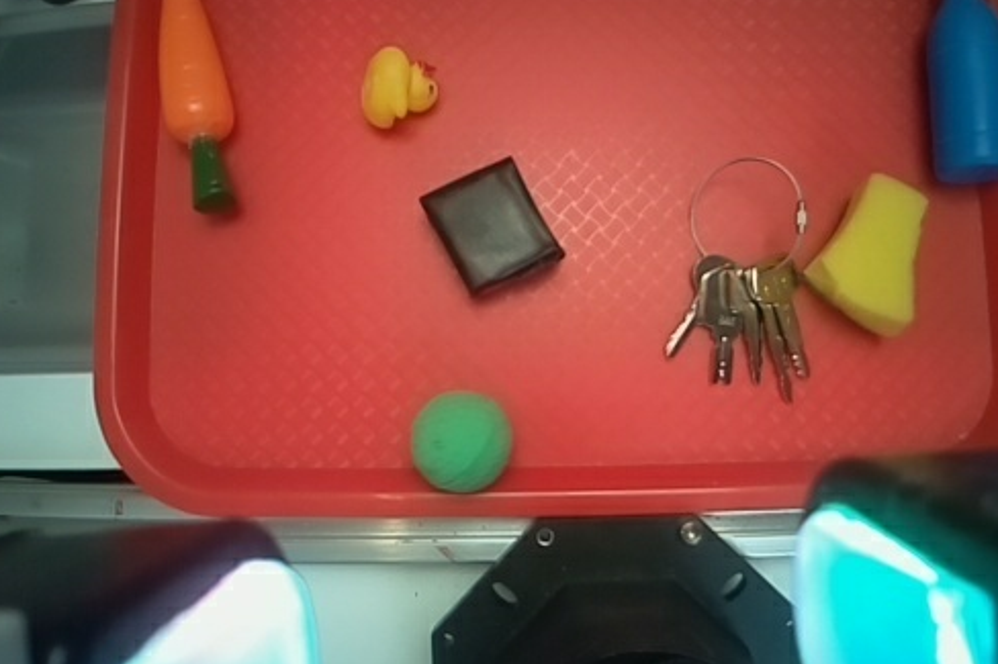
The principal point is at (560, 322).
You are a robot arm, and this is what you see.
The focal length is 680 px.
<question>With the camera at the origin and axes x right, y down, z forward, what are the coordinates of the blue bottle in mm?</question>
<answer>185, -116, 293</answer>
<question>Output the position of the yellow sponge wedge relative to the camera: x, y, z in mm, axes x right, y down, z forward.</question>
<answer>137, -32, 293</answer>
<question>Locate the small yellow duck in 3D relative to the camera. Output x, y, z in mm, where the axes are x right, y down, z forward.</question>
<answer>-71, -102, 290</answer>
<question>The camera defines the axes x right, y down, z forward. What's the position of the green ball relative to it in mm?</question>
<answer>-39, 47, 268</answer>
